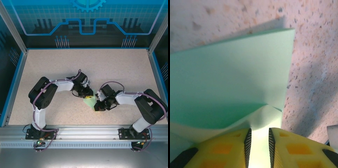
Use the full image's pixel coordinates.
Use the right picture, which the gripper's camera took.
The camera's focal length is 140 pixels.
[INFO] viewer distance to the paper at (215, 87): 6.0 cm
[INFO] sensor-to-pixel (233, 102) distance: 7.1 cm
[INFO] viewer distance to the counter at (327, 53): 12.3 cm
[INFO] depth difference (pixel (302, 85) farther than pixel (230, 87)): 5.2 cm
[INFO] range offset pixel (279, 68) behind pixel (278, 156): 2.2 cm
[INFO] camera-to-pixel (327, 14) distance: 9.6 cm
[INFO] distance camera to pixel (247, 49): 6.2 cm
